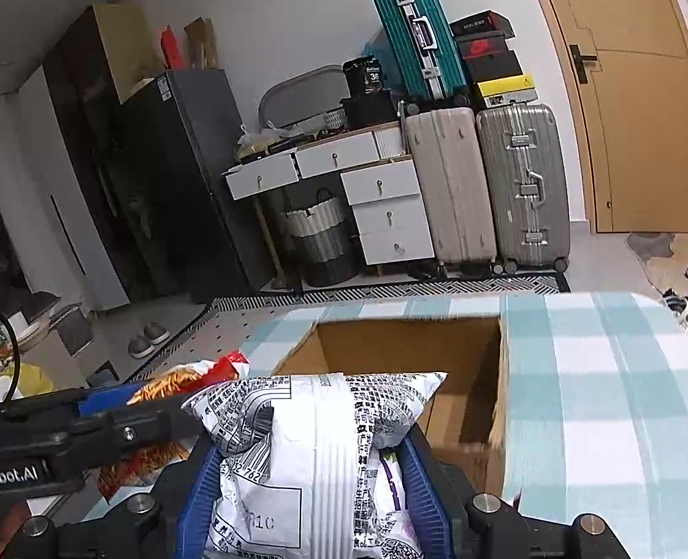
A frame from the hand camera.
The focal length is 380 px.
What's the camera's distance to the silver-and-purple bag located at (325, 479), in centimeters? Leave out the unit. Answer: 7.6
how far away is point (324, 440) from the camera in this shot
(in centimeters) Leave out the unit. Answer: 8.1
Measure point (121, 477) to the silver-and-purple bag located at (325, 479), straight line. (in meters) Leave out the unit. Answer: 0.123
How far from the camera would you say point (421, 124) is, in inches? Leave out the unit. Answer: 60.0
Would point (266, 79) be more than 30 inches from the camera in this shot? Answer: Yes.
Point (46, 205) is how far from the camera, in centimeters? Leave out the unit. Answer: 262.6
